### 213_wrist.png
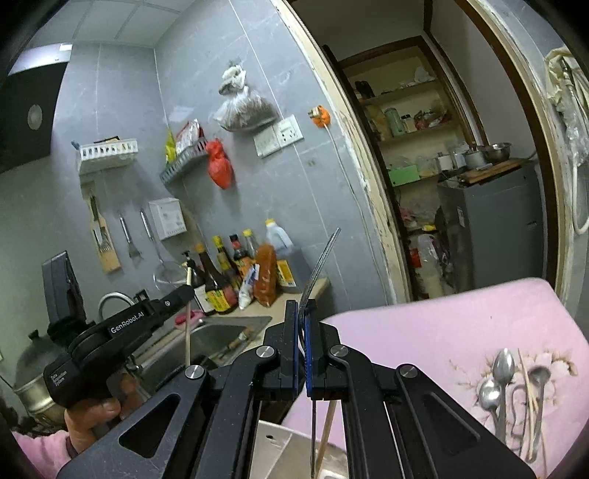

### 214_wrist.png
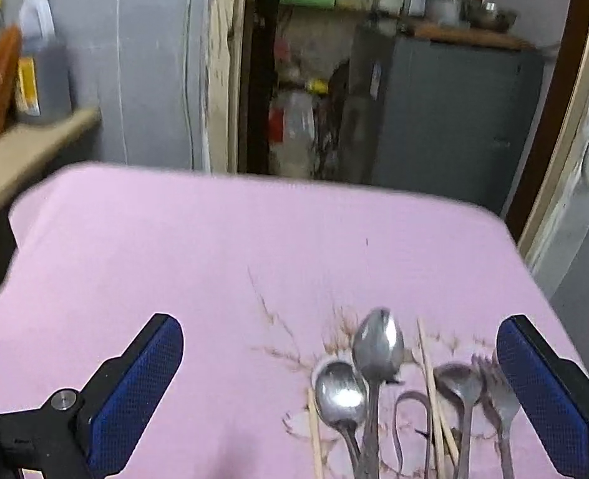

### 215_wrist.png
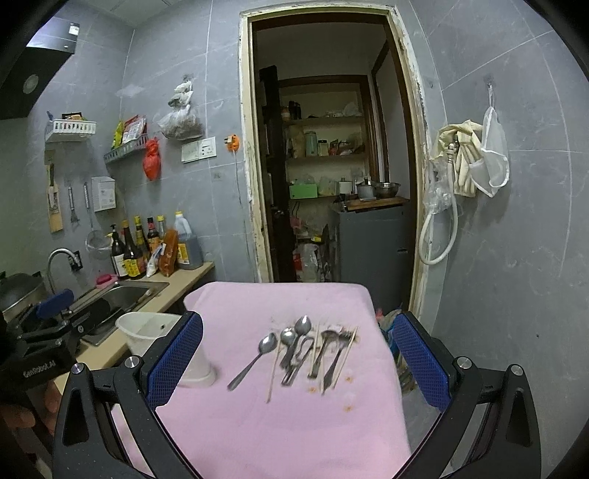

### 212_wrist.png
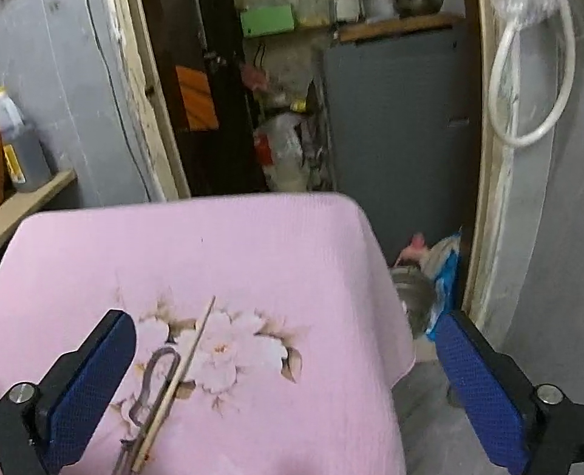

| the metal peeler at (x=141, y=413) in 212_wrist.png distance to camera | 24.6 centimeters |
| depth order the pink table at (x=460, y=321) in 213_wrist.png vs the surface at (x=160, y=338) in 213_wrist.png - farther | the surface at (x=160, y=338) in 213_wrist.png |
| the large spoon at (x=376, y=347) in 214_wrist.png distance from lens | 25.4 centimeters |
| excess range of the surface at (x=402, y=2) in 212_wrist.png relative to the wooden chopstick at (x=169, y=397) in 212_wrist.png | 71.4 centimeters |
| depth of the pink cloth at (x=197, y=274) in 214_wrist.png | 30.8 centimeters |
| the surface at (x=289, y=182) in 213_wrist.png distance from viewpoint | 72.5 centimeters |
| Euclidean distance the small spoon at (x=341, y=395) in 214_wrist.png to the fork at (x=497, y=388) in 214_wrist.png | 11.2 centimeters |
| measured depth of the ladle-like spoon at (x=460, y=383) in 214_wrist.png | 23.6 centimeters |
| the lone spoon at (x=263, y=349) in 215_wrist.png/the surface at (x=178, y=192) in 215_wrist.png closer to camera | the lone spoon at (x=263, y=349) in 215_wrist.png |
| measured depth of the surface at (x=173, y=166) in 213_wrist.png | 78.2 centimeters |
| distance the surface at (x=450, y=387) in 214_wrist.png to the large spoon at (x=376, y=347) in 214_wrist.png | 6.0 centimeters |
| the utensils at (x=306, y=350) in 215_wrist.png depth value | 43.3 centimeters |
